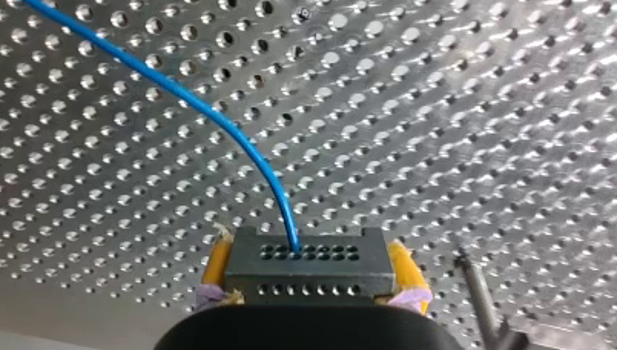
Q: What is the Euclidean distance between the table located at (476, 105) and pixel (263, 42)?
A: around 12.6 centimeters
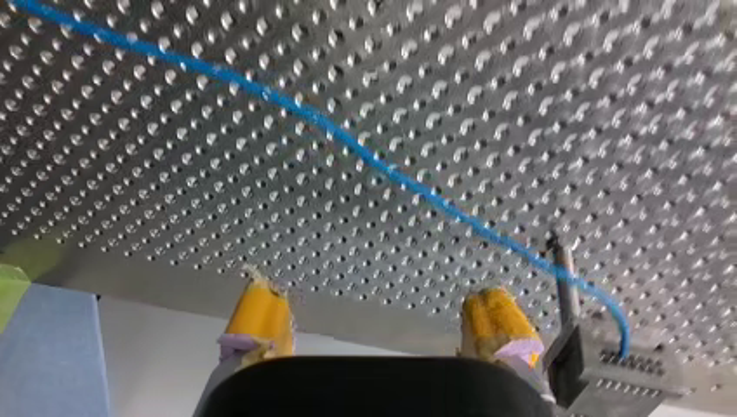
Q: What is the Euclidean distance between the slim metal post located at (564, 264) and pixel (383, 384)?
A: around 28.4 centimeters
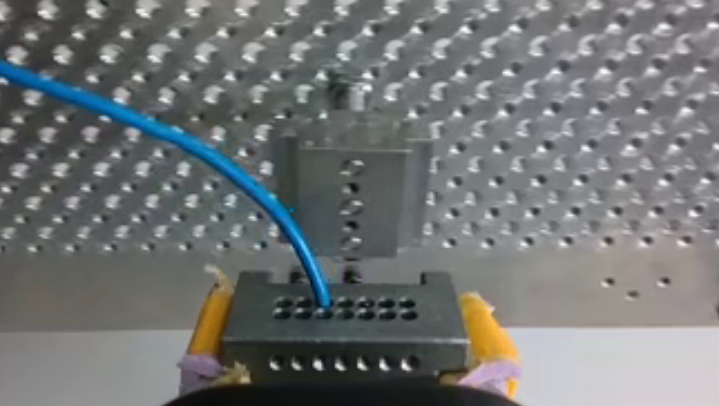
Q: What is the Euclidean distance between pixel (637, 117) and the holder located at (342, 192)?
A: around 17.9 centimeters
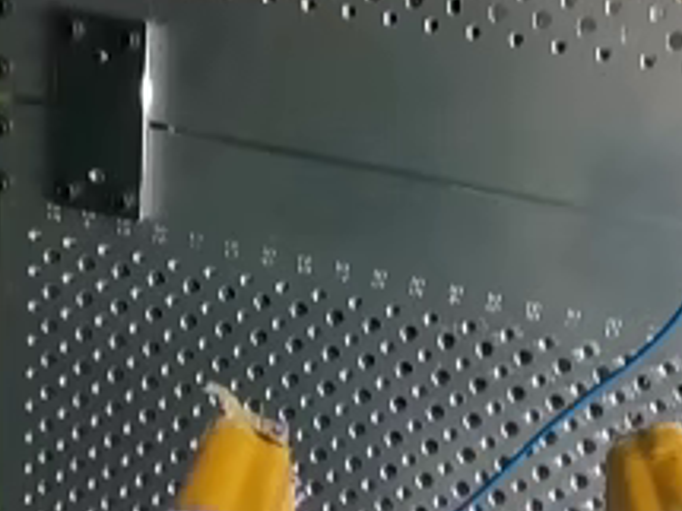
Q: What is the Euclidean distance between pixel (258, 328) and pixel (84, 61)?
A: around 15.8 centimeters
